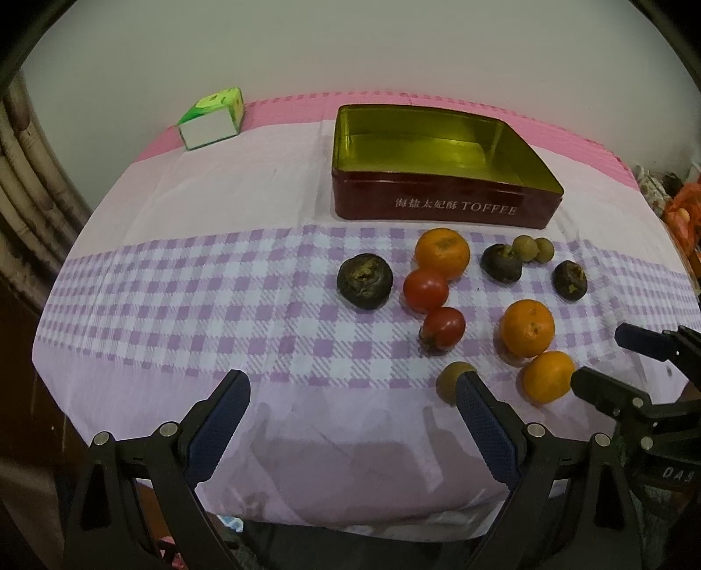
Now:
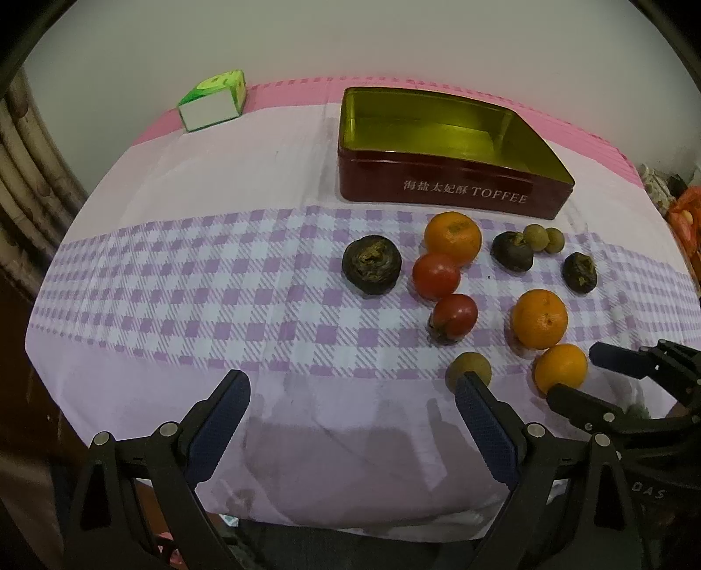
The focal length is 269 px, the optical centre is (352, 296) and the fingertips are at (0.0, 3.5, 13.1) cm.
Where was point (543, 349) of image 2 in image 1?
[531, 356]
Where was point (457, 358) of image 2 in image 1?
[446, 367]
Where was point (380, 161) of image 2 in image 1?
[372, 181]
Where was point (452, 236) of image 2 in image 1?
[441, 252]
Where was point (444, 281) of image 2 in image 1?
[433, 295]
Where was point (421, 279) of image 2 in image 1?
[412, 293]
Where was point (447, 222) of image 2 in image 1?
[436, 238]
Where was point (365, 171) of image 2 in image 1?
[357, 190]
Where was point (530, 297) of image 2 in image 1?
[517, 308]
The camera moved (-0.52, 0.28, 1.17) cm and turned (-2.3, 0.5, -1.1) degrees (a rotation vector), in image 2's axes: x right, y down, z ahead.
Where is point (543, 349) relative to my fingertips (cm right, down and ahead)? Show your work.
Match in image 1: (531, 356)
Lens distortion: too large to triangulate
Estimated depth ≈ 14.1 cm
Right of the camera ≈ 12.5 cm
Down from the camera ≈ 3.4 cm
Offset = (right, down, depth) - fingertips = (12.5, 3.4, 14.1) - (0.0, 3.5, 13.1) = (12.5, -0.1, 1.0) cm
Would the fingertips close on that exact spot? no
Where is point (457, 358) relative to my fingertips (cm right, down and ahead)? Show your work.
Match in image 1: (446, 367)
Lens distortion: small
Without the rotation = (446, 367) rotated by (2.3, -0.5, 1.1) degrees = (441, 357)
Shift in x = 441 - 457 = -16 px
Pixels from centre = 441 - 352 = 89 px
Depth = (focal length * move right - pixels from centre * move ahead) / shift = (269 * (-0.52) - 89 * 1.17) / (-16) = (-139.88 - 104.13) / (-16) = -244.01 / (-16) = 15.3 cm
Right of the camera ≈ 6.4 cm
Down from the camera ≈ 3.7 cm
Offset = (right, down, depth) - fingertips = (6.4, 3.7, 15.3) - (0.0, 3.5, 13.1) = (6.4, 0.2, 2.2) cm
Would the fingertips close on that exact spot? no
